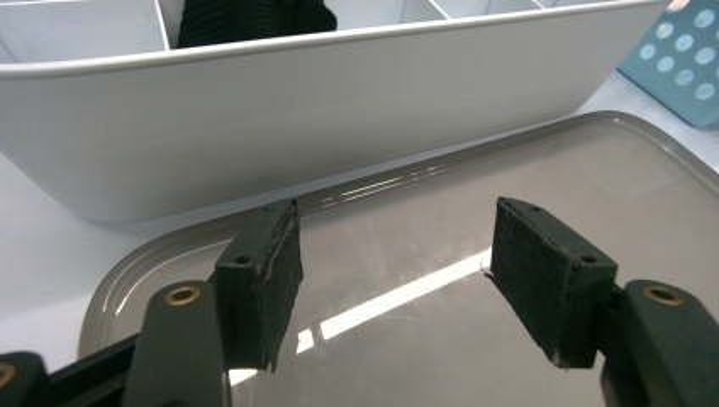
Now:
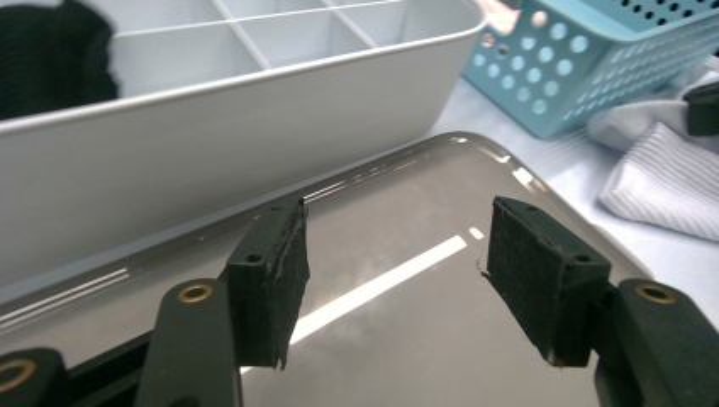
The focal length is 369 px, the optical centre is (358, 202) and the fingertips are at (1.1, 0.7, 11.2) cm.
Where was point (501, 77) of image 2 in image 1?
[657, 58]
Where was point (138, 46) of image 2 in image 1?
out of view
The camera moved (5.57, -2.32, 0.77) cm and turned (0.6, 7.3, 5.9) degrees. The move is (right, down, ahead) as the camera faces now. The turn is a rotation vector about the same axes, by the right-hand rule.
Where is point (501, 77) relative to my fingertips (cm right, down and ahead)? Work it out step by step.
In image 1: (657, 58)
Lens distortion: small
With the camera's turn undone = (657, 58) rotated by (-0.6, -7.3, -5.9) degrees = (571, 49)
Parallax in x = 571 - 501 = 70 px
Pixels from centre = 571 - 358 = 213 px
Depth = (focal length * move right - pixels from centre * move ahead) / parallax = (369 * 5.57 - 213 * 0.77) / 70 = (2055.33 - 164.01) / 70 = 1891.32 / 70 = 27.0 cm
Right of the camera: about 10.6 cm
Down from the camera: about -9.3 cm
From the fingertips = (right, down, depth) - fingertips = (10.6, -9.3, 27.0) - (1.1, 0.7, 11.2) = (9.5, -10.0, 15.8) cm
Between the fingers? no
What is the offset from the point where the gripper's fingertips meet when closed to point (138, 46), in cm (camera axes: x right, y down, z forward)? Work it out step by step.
In image 1: out of view, so can't triangulate
Depth by eye: about 17.2 cm
Right of the camera: about -10.4 cm
Down from the camera: about -7.4 cm
From the fingertips = (right, down, depth) - fingertips = (-10.4, -7.4, 17.2) - (1.1, 0.7, 11.2) = (-11.5, -8.1, 6.0) cm
Between the fingers? no
